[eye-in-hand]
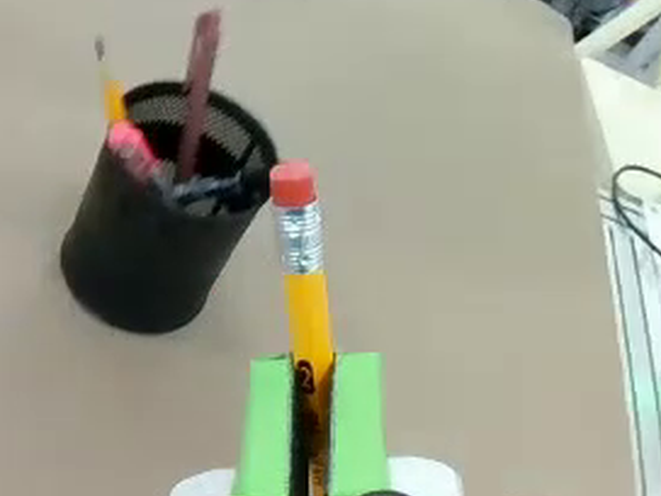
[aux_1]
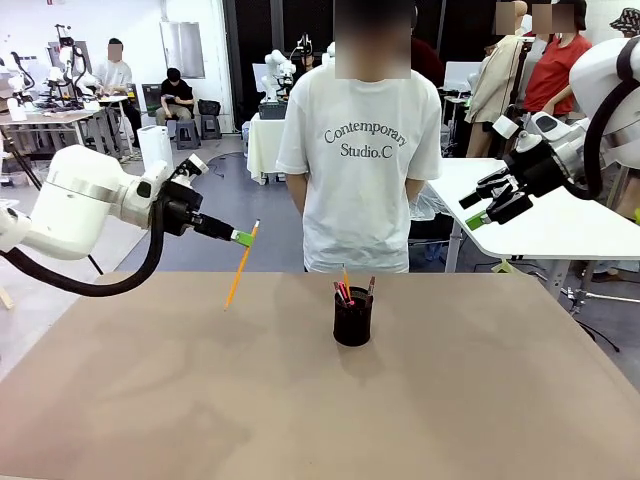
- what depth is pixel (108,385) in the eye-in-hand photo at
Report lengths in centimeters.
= 41.8
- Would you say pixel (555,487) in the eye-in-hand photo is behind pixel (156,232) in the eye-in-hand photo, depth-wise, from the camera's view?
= Yes.
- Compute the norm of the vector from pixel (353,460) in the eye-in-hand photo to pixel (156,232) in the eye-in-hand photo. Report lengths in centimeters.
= 27.4
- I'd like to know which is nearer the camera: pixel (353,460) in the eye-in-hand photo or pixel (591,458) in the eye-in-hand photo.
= pixel (353,460) in the eye-in-hand photo
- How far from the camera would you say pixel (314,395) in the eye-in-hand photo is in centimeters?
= 14.6
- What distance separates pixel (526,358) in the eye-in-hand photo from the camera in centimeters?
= 55.9
